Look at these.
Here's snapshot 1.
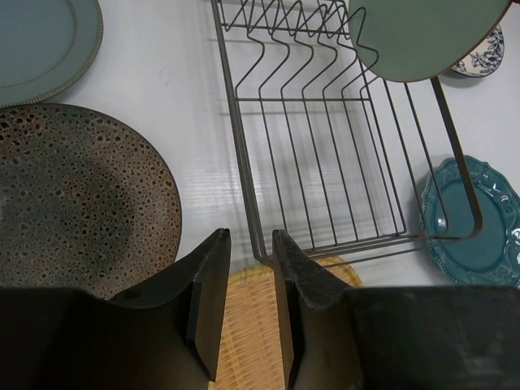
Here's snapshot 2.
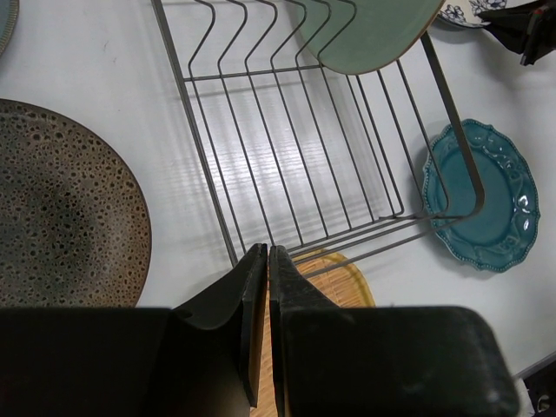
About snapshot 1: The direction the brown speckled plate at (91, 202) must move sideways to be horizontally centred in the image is right.
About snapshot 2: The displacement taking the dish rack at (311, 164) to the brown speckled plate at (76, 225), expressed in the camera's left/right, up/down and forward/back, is 0.215 metres to the left, 0.066 metres down and 0.093 metres back.
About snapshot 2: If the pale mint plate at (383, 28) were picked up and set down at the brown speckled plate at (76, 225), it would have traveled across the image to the left.
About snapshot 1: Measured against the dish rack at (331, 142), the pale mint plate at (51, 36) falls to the left in the image.
